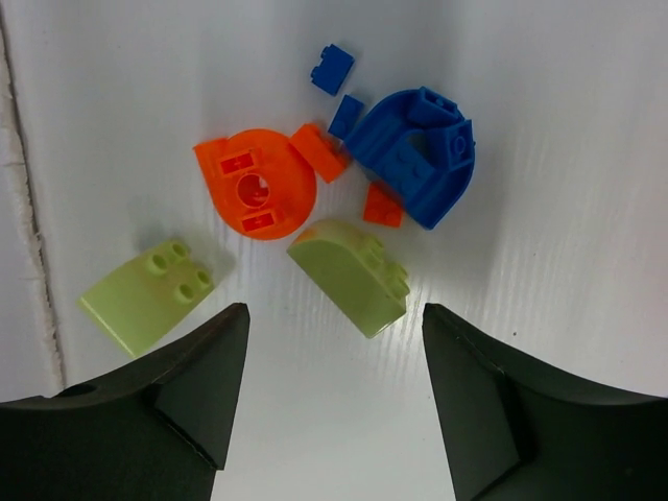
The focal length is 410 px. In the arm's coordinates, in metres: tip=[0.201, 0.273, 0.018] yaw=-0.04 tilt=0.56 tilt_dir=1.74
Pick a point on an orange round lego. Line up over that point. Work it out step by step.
Orange round lego: pixel (261, 182)
Going straight down, the gripper lands at: (336, 306)
Error right in the picture ~ -0.036 m
Error up in the picture ~ 0.043 m
Picture right, in the arm's axes = (cos(yaw), sin(yaw)) = (cos(-0.04), sin(-0.04)) = (0.999, -0.040)
Picture up, in the arm's axes = (-sin(yaw), cos(yaw)) = (0.040, 0.999)
Move = error right * picture right + error up * picture up = -0.036 * (0.999, -0.040) + 0.043 * (0.040, 0.999) = (-0.034, 0.044) m
Target = tip + move = (0.201, 0.273) + (-0.034, 0.044) = (0.167, 0.317) m
Distance to move = sqrt((-0.034)**2 + 0.044**2) = 0.056 m
Already lined up (within 0.02 m)? 0.056 >= 0.02, so no
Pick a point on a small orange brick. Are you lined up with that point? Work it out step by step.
Small orange brick: pixel (381, 209)
Going straight down, the gripper lands at: (336, 306)
Error right in the picture ~ 0.015 m
Error up in the picture ~ 0.033 m
Picture right, in the arm's axes = (cos(yaw), sin(yaw)) = (cos(-0.04), sin(-0.04)) = (0.999, -0.040)
Picture up, in the arm's axes = (-sin(yaw), cos(yaw)) = (0.040, 0.999)
Move = error right * picture right + error up * picture up = 0.015 * (0.999, -0.040) + 0.033 * (0.040, 0.999) = (0.016, 0.032) m
Target = tip + move = (0.201, 0.273) + (0.016, 0.032) = (0.217, 0.305) m
Distance to move = sqrt(0.016**2 + 0.032**2) = 0.036 m
Lined up (within 0.02 m)? 0.036 >= 0.02, so no
